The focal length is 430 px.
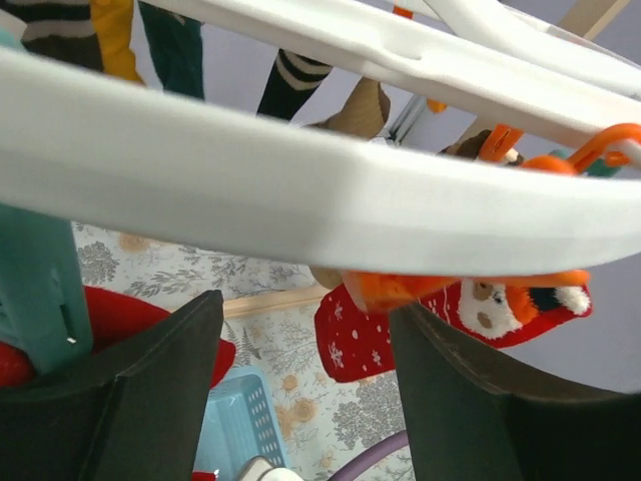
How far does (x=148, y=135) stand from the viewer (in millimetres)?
50

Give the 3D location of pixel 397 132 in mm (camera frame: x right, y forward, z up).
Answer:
(162, 918, 228)

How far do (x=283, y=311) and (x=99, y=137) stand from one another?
57.7 centimetres

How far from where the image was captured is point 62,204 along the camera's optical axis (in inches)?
2.09

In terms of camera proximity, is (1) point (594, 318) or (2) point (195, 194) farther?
(1) point (594, 318)

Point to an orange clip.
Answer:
(407,289)

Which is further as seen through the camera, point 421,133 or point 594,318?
point 421,133

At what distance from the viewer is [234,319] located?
1.914ft

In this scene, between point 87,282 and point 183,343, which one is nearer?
point 183,343

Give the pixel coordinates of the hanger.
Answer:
(285,190)

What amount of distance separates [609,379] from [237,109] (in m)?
0.694

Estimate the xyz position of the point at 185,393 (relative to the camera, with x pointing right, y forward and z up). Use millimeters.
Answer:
(-36, 114, -41)

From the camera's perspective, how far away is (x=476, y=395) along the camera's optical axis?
0.259ft

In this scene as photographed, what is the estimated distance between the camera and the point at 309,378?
578 millimetres

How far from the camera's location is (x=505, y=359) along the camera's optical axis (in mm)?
89

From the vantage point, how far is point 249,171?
0.054 meters

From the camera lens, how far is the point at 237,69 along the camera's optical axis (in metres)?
0.663

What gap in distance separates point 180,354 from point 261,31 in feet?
0.271

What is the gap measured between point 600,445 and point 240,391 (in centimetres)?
52.1
